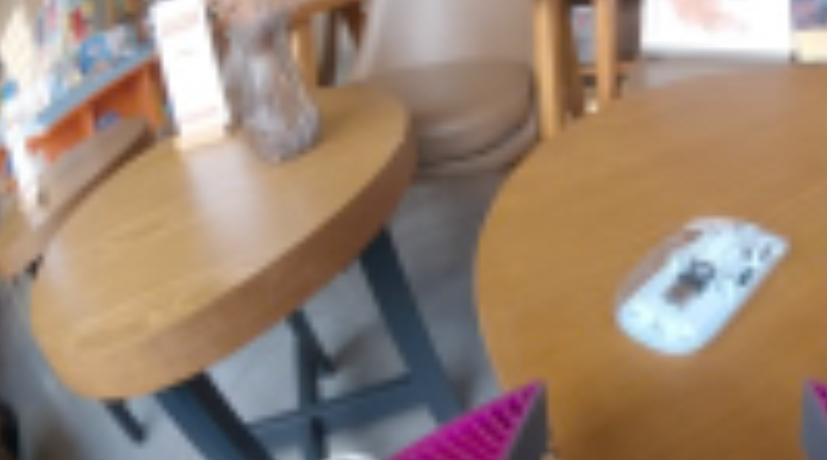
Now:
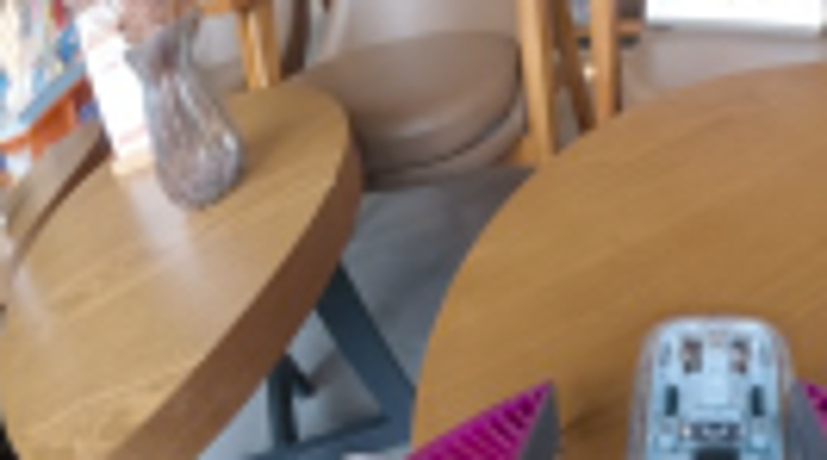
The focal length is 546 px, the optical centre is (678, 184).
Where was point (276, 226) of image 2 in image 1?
[358, 165]
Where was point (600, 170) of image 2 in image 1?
[604, 130]
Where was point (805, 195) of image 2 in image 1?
[748, 142]
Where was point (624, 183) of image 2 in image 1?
[622, 136]
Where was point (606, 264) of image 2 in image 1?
[608, 176]
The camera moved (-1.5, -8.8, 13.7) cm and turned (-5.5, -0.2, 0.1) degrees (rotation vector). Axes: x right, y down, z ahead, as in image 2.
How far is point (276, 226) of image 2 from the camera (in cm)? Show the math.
In image 1: (358, 165)
Lens distortion: too large to triangulate
Depth ≈ 29.6 cm
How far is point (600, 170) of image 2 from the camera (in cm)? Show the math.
In image 1: (604, 130)
Lens distortion: small
Without the rotation = (604, 130) rotated by (5.5, 0.2, -0.1) degrees = (605, 77)
Shift in y = 77 - 170 = -93 px
Pixels from centre = 77 - 184 = -107 px
Depth = (focal length · move down - pixels from centre · move ahead) / shift = (546 · (-8.8) - (-107) · 13.7) / (-93) = (-4804.8 - (-1465.9)) / (-93) = -3338.9 / (-93) = 35.9 cm
